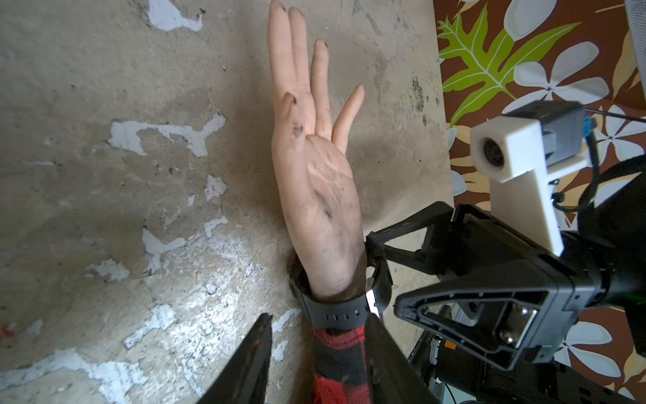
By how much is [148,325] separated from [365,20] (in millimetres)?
358

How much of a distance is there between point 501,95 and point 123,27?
0.648 m

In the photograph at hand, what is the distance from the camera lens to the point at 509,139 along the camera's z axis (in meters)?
0.128

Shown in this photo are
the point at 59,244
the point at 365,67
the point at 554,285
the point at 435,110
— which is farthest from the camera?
the point at 435,110

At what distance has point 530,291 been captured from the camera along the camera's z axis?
4.85 inches

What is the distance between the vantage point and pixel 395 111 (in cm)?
34.0

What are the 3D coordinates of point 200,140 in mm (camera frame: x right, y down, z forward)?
(-76, -34, 143)

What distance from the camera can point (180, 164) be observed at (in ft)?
0.442

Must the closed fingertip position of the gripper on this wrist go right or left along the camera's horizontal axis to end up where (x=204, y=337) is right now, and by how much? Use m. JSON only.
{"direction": "left", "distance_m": 0.072}

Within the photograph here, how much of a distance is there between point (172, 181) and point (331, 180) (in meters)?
0.096

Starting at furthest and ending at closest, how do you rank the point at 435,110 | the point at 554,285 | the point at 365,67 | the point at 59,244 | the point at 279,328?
1. the point at 435,110
2. the point at 365,67
3. the point at 279,328
4. the point at 554,285
5. the point at 59,244

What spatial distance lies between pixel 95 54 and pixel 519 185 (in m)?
0.250

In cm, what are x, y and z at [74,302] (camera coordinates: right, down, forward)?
(-11.2, 4.4, 10.2)

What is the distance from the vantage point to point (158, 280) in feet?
0.410

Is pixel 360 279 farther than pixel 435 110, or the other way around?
pixel 435 110

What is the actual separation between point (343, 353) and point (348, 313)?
0.029 meters

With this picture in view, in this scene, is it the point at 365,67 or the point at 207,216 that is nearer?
the point at 207,216

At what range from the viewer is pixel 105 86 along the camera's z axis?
0.112 metres

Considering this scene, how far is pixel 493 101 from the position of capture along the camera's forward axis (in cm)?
51.6

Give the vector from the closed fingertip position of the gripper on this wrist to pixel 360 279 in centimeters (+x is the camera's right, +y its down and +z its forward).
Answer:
(2.8, 0.3, 6.6)

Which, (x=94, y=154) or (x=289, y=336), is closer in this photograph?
(x=94, y=154)

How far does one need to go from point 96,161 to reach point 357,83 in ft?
0.813

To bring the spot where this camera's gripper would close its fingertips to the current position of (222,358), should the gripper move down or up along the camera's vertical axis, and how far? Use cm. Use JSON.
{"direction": "down", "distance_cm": 4.8}

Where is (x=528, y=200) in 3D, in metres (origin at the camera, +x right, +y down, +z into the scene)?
(0.134, 0.001, 0.146)

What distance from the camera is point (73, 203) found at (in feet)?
0.339

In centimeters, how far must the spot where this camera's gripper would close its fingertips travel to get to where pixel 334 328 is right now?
6.7

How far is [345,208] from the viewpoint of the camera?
15.9 cm
